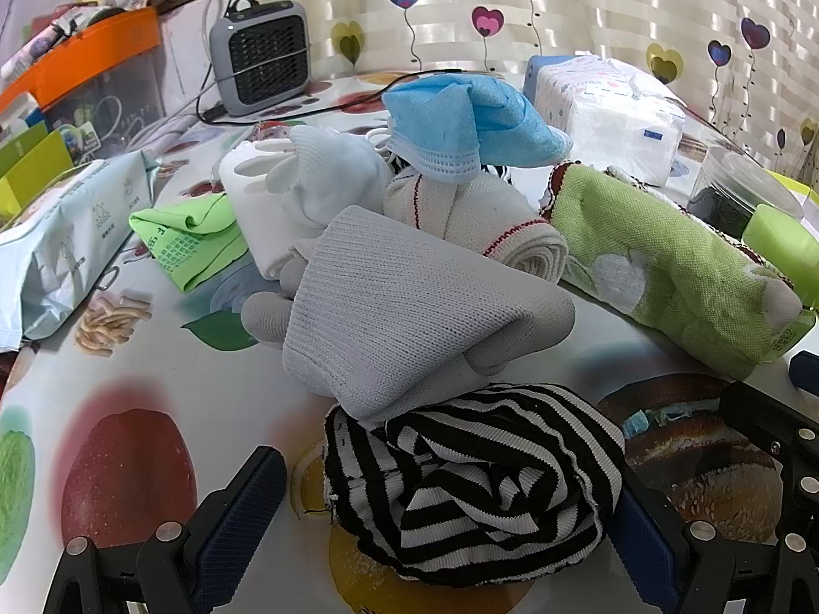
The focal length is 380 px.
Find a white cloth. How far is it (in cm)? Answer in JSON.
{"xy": [402, 319], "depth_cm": 8.4}
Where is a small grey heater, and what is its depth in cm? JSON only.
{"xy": [258, 44], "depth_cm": 27.7}
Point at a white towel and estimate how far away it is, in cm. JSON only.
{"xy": [488, 216], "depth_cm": 12.0}
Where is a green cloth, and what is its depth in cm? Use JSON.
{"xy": [645, 258], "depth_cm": 11.6}
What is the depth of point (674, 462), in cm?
11.1
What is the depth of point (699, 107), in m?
0.434
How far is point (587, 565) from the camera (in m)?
0.093
